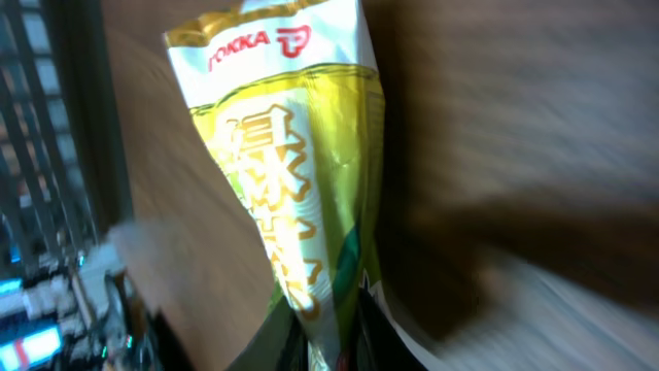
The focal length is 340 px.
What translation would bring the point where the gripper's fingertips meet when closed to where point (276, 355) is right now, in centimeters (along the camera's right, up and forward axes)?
(-0.9, 0.4, -3.5)

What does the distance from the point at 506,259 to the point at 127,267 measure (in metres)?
0.642

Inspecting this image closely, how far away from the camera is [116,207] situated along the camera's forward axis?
417 millimetres

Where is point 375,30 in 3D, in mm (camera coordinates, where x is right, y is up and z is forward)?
(16, 50, 109)

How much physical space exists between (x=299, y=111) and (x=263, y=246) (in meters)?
0.138

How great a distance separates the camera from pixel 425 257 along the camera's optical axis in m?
0.116

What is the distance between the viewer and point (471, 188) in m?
0.098

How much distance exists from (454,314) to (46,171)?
0.400m

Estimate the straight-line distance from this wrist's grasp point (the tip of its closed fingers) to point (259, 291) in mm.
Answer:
133

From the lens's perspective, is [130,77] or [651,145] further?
[130,77]

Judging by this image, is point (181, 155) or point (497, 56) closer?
point (497, 56)

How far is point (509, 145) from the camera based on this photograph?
0.088 metres

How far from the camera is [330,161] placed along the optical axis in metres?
0.075

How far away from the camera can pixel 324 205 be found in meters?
0.074

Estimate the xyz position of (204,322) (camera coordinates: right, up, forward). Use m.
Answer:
(-0.119, -0.134, 0.323)

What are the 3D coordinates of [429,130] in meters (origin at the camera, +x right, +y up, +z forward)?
(0.032, 0.017, 0.104)

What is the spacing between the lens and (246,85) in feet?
0.258

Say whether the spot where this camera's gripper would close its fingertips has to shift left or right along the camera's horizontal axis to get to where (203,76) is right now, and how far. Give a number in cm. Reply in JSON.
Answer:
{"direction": "left", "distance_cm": 3.3}

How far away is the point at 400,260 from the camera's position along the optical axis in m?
0.125

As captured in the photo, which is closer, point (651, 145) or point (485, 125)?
point (651, 145)

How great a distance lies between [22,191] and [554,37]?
0.436 m

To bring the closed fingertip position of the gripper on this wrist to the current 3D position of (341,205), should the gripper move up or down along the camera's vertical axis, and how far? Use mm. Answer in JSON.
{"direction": "up", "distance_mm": 30}

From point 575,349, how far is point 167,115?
0.273 meters

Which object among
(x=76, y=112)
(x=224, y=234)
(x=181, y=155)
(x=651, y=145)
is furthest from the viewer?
(x=76, y=112)

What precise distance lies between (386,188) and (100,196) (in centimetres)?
39.6

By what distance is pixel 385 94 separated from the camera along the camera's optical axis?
0.112 metres

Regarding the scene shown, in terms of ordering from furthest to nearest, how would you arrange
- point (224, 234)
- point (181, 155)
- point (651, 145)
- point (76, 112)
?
point (76, 112) > point (181, 155) > point (224, 234) > point (651, 145)
